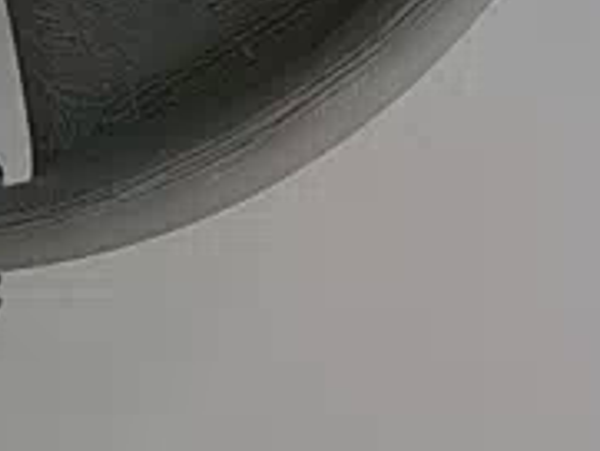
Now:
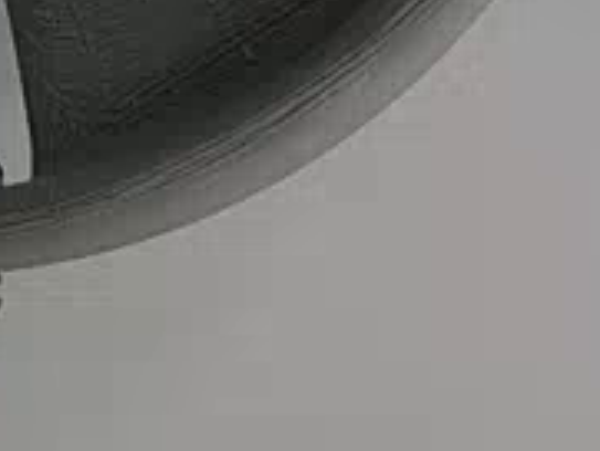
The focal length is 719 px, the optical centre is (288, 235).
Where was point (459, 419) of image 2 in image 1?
[433, 365]
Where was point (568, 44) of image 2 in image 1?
[532, 30]
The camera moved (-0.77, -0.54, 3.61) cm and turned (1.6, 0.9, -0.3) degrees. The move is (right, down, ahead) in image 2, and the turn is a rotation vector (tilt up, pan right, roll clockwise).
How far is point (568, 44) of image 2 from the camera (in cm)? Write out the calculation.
Same point in image 1: (532, 30)
Lens distortion: small
Corrected for the turn = (532, 30) rotated by (-1.6, -0.9, 0.3) degrees = (519, 54)
Parallax in x = 519 - 568 = -49 px
Pixels from centre = 519 - 288 = 231 px
Depth = (focal length * move right - pixels from centre * move ahead) / parallax = (719 * (-0.77) - 231 * 3.61) / (-49) = (-553.63 - 833.91) / (-49) = -1387.54 / (-49) = 28.3 cm
